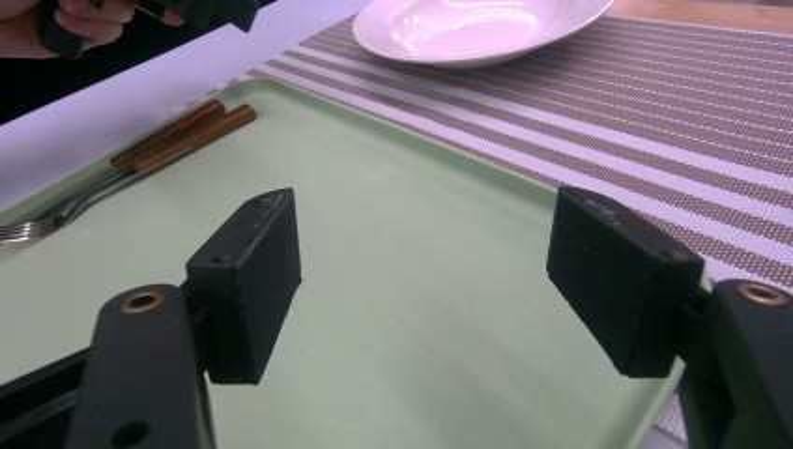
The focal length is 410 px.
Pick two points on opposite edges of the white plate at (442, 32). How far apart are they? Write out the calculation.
Real size ≈ 16.7 cm
Edges: (354, 33), (567, 33)
Apparent size = 567 - 354 = 213 px
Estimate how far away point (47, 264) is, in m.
0.255
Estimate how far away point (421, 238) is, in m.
0.210
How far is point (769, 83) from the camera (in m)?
0.249
